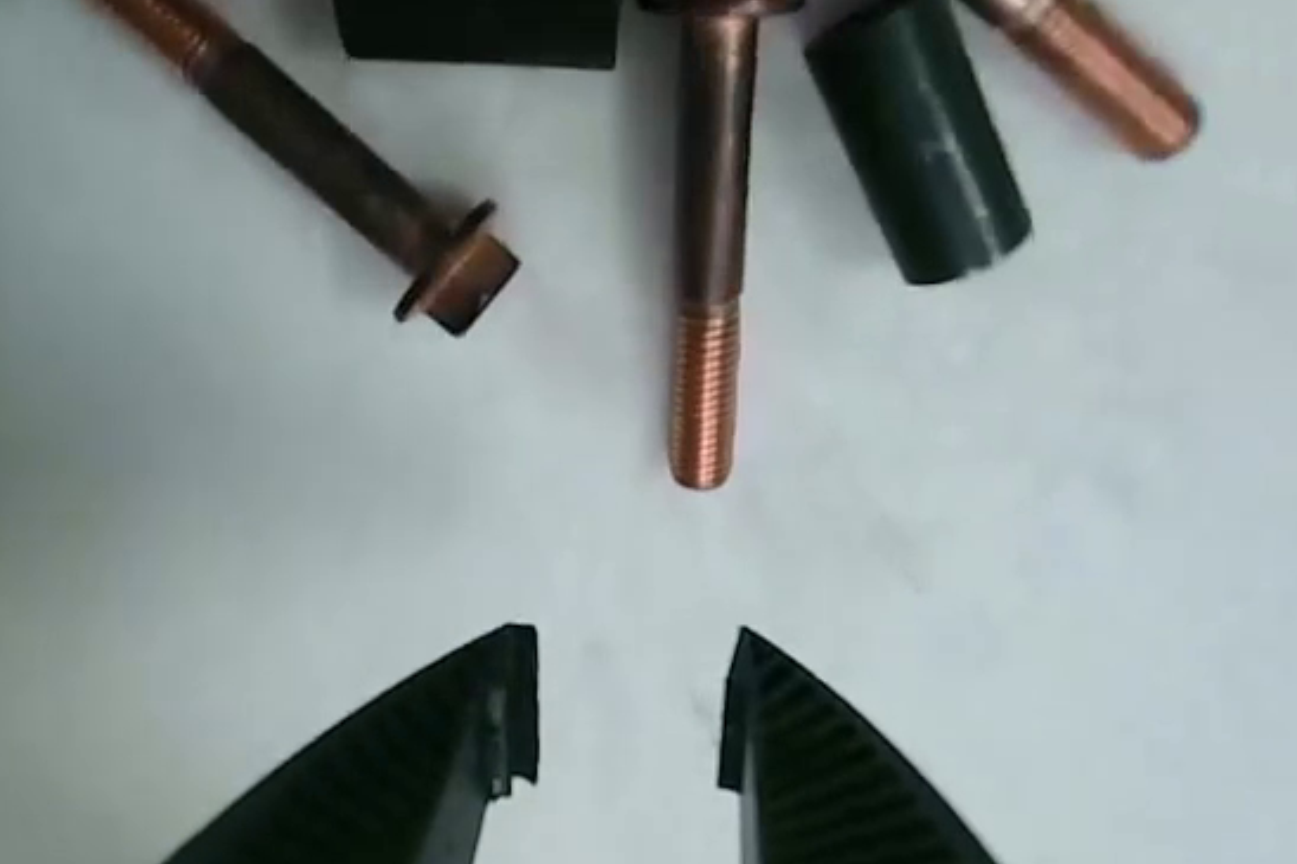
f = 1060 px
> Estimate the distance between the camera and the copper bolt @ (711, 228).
The camera is 0.142 m from the copper bolt @ (711, 228).
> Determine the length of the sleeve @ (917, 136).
Roughly 0.036 m.
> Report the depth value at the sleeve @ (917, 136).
The depth is 0.136 m.
